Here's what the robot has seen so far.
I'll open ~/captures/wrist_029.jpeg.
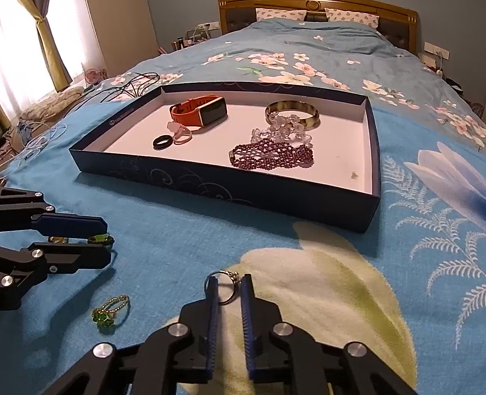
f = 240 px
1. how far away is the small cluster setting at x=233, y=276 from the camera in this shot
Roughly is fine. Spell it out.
One hundred thirty-one millimetres
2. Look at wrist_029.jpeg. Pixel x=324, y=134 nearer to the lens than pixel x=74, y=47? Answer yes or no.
Yes
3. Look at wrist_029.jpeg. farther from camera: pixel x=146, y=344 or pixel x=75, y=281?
Pixel x=75, y=281
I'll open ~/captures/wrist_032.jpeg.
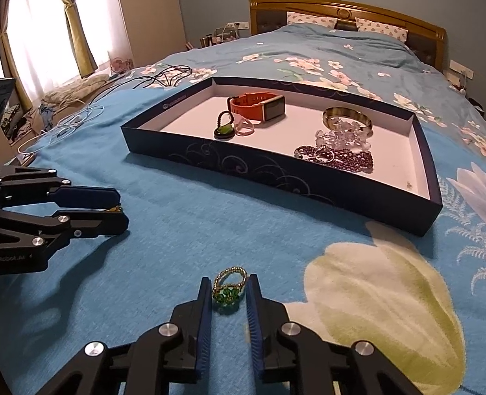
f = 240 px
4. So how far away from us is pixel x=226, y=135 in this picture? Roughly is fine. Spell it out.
Two hundred forty-seven millimetres
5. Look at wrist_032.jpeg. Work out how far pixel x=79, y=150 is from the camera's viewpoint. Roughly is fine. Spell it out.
Two hundred seventy-six millimetres
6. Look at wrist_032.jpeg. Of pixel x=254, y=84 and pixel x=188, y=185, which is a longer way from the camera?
Pixel x=254, y=84
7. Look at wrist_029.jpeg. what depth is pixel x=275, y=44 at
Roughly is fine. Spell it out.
Nine hundred twenty-nine millimetres
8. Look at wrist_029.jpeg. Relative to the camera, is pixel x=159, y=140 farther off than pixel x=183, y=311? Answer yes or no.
Yes
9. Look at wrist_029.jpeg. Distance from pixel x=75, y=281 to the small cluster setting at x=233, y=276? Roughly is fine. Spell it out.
One hundred fourteen millimetres
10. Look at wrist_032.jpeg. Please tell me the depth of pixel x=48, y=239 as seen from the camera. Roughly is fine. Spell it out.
One hundred four millimetres
